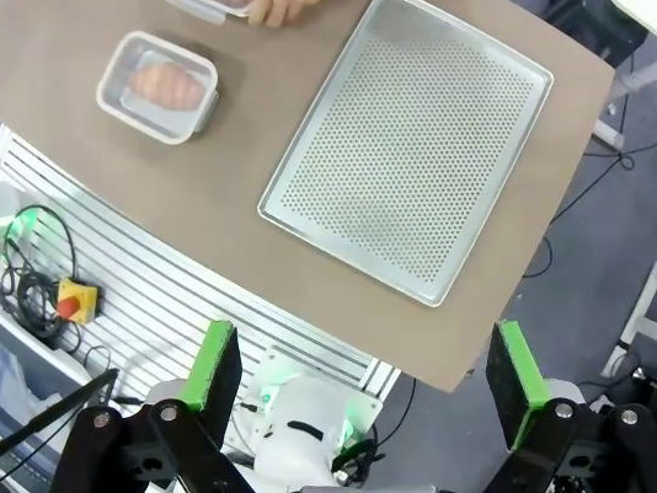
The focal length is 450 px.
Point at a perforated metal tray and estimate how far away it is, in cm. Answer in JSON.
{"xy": [411, 143], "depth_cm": 65.0}
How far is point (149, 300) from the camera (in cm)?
79.6
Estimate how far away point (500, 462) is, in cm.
154.5
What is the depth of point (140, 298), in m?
0.796
